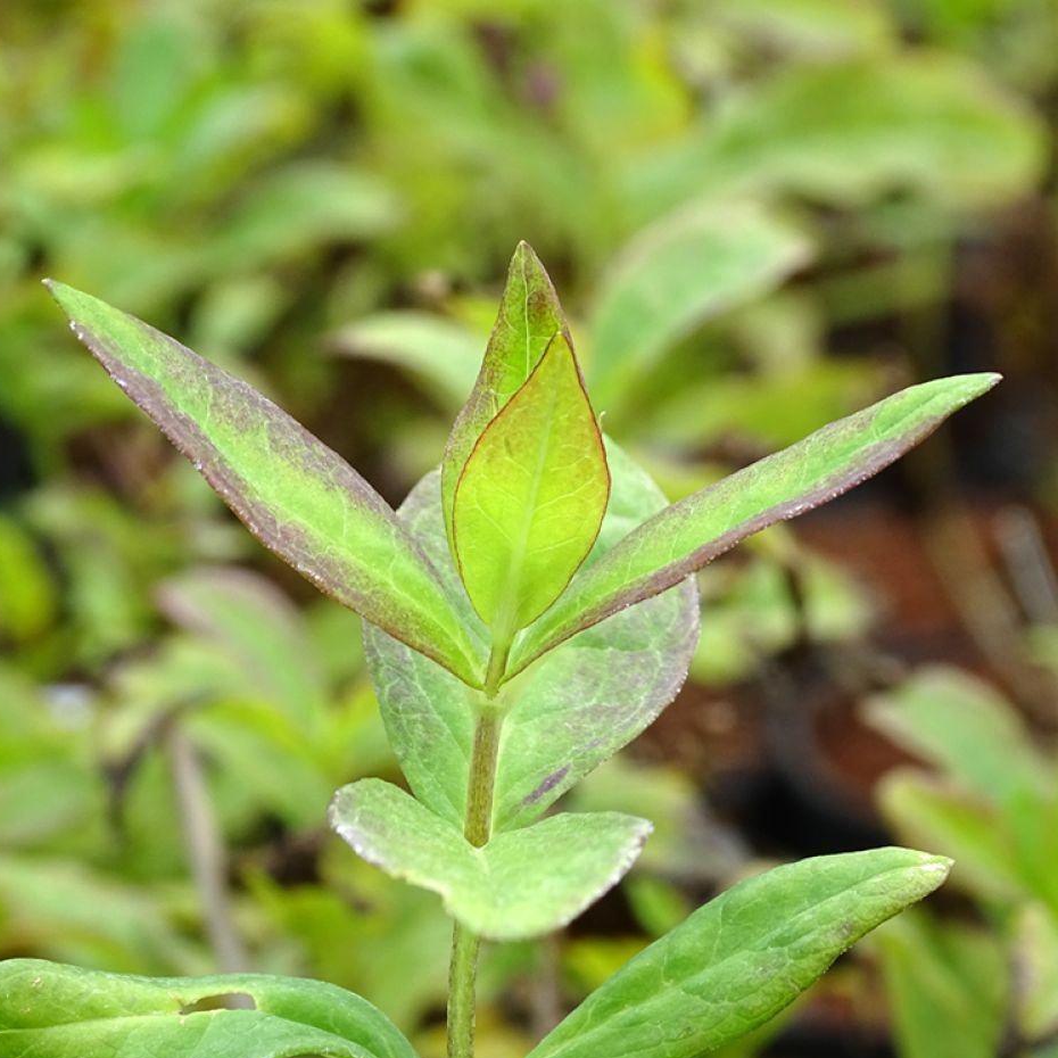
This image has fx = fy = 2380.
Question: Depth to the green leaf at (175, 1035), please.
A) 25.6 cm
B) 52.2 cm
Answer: A

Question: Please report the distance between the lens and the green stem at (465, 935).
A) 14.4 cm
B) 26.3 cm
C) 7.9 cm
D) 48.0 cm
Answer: B

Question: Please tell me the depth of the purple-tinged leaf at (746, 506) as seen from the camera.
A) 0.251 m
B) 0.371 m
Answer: A

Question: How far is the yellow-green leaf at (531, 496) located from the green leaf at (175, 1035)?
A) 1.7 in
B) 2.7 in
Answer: B

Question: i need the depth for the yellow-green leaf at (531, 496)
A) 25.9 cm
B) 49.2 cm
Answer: A

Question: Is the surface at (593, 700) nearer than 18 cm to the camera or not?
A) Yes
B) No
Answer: B

